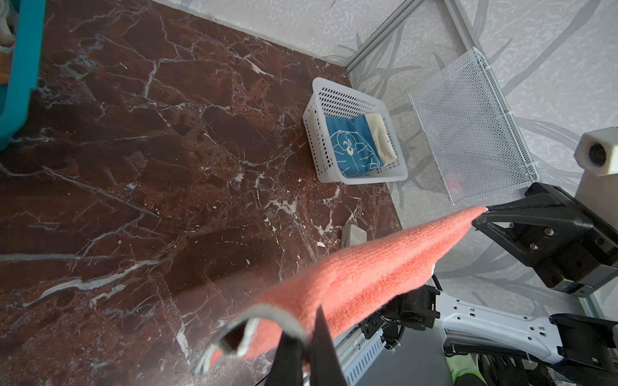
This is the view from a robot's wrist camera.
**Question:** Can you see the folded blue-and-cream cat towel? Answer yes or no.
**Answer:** yes

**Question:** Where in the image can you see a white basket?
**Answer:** x=344, y=100

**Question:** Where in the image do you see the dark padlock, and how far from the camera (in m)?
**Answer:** This image doesn't seem to have a dark padlock in it.

